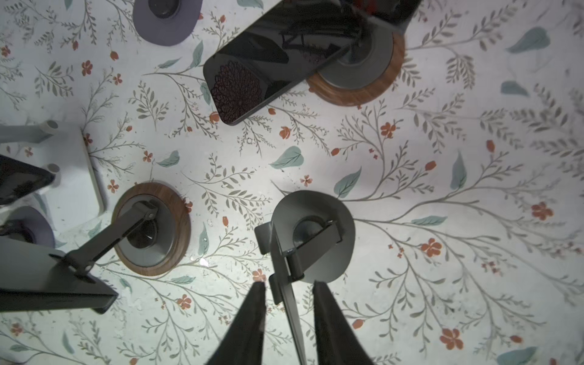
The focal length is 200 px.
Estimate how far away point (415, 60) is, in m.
0.19
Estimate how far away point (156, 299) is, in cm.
22.3
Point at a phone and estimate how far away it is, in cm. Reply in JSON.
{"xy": [305, 32], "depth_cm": 18.7}
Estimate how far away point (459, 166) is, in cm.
18.0
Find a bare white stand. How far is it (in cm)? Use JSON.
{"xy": [70, 203], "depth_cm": 23.2}
